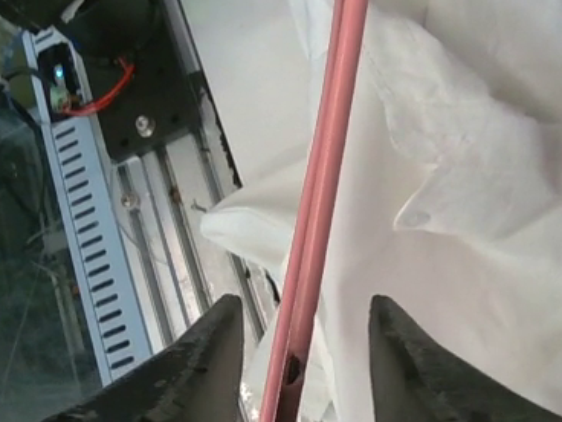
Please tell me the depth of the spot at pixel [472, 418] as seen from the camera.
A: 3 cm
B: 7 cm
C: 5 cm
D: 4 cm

B

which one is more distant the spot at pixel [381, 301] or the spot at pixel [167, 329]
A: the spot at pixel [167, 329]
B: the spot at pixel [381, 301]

A

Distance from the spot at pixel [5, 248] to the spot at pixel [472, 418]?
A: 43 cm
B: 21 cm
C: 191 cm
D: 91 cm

A

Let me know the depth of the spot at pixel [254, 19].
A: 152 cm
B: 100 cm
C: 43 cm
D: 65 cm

C

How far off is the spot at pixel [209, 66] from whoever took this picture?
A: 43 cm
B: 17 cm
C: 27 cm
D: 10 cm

A

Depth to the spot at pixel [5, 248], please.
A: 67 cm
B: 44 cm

B

